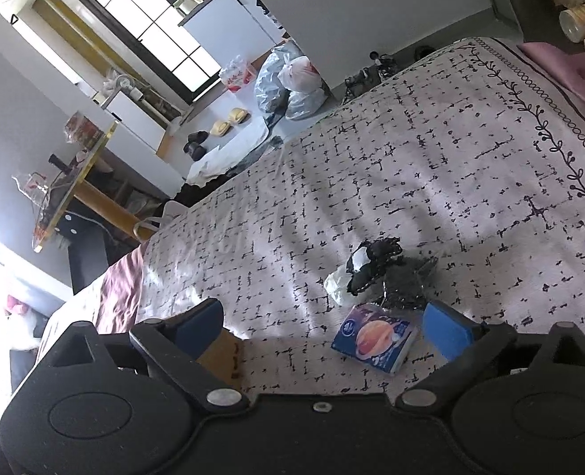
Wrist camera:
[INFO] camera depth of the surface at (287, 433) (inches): 2.0
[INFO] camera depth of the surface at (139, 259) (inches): 29.8
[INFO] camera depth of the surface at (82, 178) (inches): 30.6
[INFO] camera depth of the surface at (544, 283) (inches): 8.3
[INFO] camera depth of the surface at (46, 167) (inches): 57.6
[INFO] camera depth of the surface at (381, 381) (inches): 10.5
